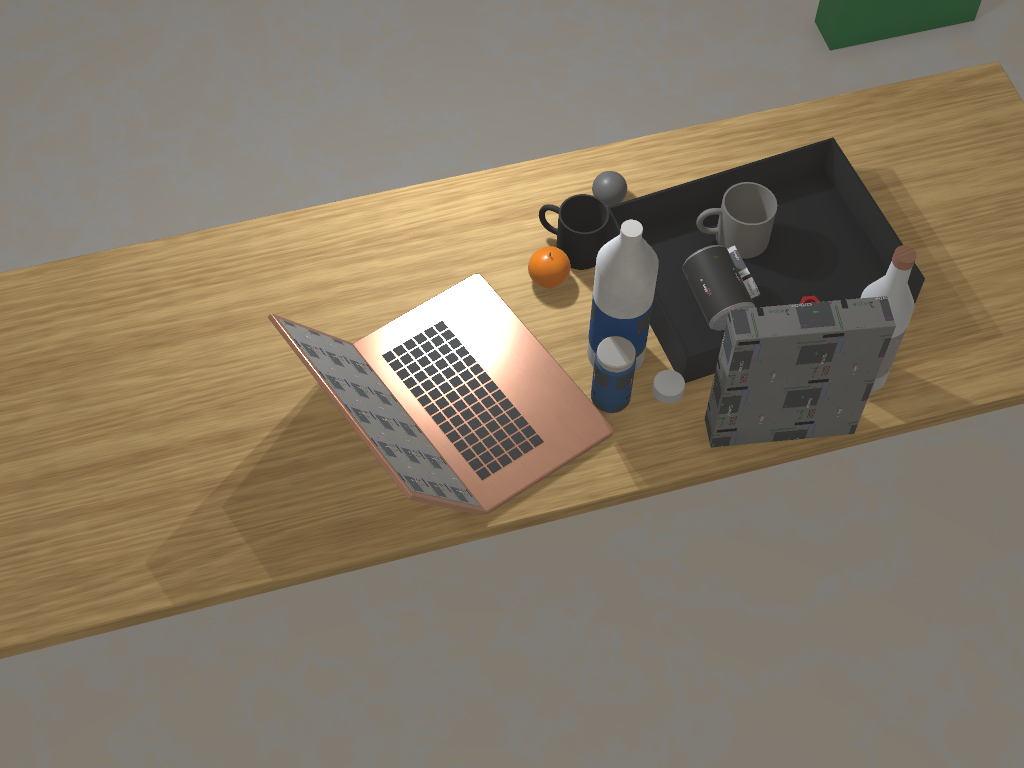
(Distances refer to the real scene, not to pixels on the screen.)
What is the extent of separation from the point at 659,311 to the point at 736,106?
4.347 feet

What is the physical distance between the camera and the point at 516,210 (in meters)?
2.615

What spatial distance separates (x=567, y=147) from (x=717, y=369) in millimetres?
1375

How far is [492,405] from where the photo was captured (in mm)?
2405

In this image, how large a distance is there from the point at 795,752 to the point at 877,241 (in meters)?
0.916

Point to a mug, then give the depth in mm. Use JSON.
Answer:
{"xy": [743, 219], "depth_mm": 2604}

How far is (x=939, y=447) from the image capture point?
316.5 cm

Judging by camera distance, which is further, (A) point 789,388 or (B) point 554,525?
(B) point 554,525

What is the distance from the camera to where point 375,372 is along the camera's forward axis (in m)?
2.432

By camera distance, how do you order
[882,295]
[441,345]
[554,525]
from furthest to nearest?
[554,525] > [441,345] > [882,295]

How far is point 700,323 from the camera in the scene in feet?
8.202

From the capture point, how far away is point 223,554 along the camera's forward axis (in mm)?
2282

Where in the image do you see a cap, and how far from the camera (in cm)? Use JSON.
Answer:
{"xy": [668, 386], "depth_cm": 241.6}

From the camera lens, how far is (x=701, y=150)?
2688 mm

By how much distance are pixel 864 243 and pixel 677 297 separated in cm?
32.4

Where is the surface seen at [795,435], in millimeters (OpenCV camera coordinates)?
(418, 76, 2385)

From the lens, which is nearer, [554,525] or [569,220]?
[569,220]

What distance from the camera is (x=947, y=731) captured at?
2.858 metres

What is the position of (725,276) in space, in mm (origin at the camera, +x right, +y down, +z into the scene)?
(317, -159, 2398)
